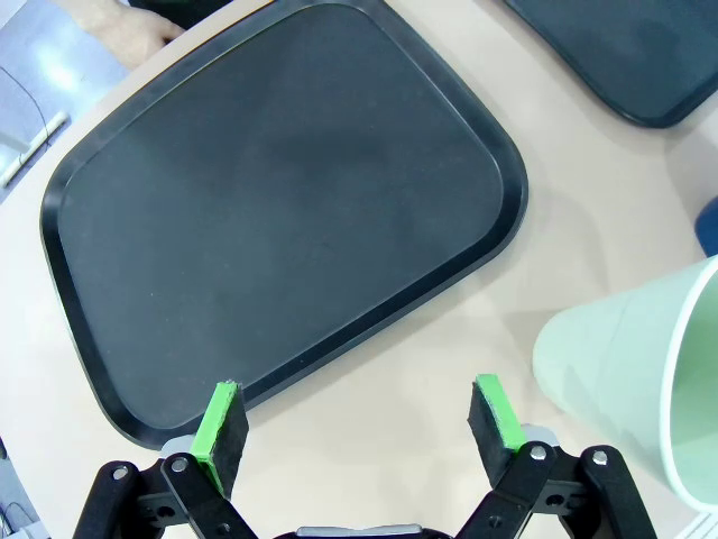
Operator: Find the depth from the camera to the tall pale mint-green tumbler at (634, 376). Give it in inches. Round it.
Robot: 4 in
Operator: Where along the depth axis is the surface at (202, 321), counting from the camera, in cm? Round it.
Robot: 26 cm
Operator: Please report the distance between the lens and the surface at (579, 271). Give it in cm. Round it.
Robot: 24 cm
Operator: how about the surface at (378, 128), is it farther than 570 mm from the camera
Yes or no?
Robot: No
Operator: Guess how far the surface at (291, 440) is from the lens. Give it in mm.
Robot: 250 mm
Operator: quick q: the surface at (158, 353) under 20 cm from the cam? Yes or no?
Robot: No
